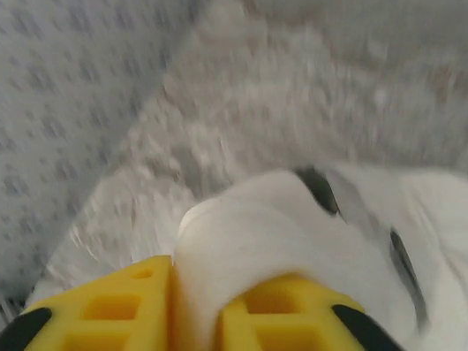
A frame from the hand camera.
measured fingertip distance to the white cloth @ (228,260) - 0.02 metres
